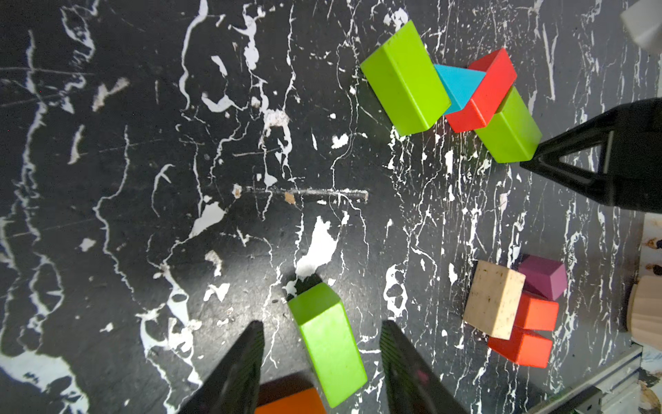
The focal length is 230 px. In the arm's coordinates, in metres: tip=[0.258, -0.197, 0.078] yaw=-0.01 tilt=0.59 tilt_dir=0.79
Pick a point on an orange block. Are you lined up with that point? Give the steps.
Orange block: at (290, 401)
Where the gripper would land: (282, 278)
Offset right in the picture ≈ 0.004 m
Offset up in the picture ≈ -0.078 m
Picture right, in the arm's axes = (cos(yaw), sin(yaw)) = (cos(-0.01), sin(-0.01)) = (1.000, -0.010)
Picture up, in the arm's axes = (-sin(yaw), cos(yaw)) = (0.010, 1.000)
Move = offset right × picture right + offset up × picture up = 0.004 × (1.000, -0.010) + (-0.078) × (0.010, 1.000) = (0.003, -0.078) m
New position = tip + move = (0.258, -0.197) + (0.003, -0.078) = (0.261, -0.275) m
Distance to move = √(0.003² + (-0.078)²) = 0.078 m
Lined up (within 0.02 m)? 0.078 ≥ 0.02, so no
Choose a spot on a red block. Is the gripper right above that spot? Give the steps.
Red block: at (481, 91)
Where the gripper would land: (282, 278)
Offset right in the picture ≈ 0.146 m
Offset up in the picture ≈ 0.125 m
Picture right, in the arm's axes = (cos(yaw), sin(yaw)) = (cos(-0.01), sin(-0.01)) = (1.000, -0.010)
Picture up, in the arm's axes = (-sin(yaw), cos(yaw)) = (0.010, 1.000)
Move = offset right × picture right + offset up × picture up = 0.146 × (1.000, -0.010) + 0.125 × (0.010, 1.000) = (0.147, 0.124) m
New position = tip + move = (0.258, -0.197) + (0.147, 0.124) = (0.405, -0.073) m
Distance to move = √(0.147² + 0.124²) = 0.192 m
Lined up (within 0.02 m)? 0.192 ≥ 0.02, so no
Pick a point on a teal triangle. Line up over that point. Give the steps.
Teal triangle: at (458, 86)
Where the gripper would land: (282, 278)
Offset right in the picture ≈ 0.121 m
Offset up in the picture ≈ 0.125 m
Picture right, in the arm's axes = (cos(yaw), sin(yaw)) = (cos(-0.01), sin(-0.01)) = (1.000, -0.010)
Picture up, in the arm's axes = (-sin(yaw), cos(yaw)) = (0.010, 1.000)
Move = offset right × picture right + offset up × picture up = 0.121 × (1.000, -0.010) + 0.125 × (0.010, 1.000) = (0.122, 0.124) m
New position = tip + move = (0.258, -0.197) + (0.122, 0.124) = (0.380, -0.073) m
Distance to move = √(0.122² + 0.124²) = 0.174 m
Lined up before moving (within 0.02 m)? 0.174 ≥ 0.02, so no
